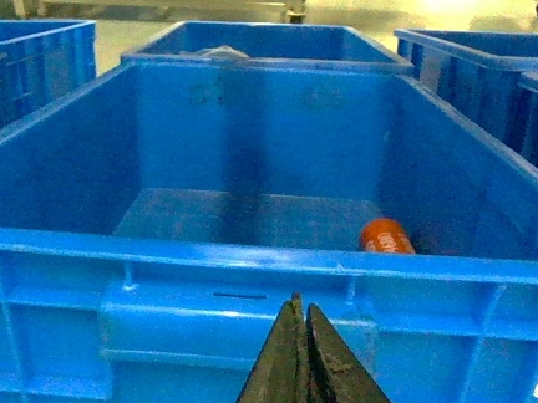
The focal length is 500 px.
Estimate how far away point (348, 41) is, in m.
0.93
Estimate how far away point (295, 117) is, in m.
0.58
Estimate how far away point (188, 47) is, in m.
0.97
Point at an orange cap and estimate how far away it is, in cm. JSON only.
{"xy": [384, 236], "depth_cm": 45.4}
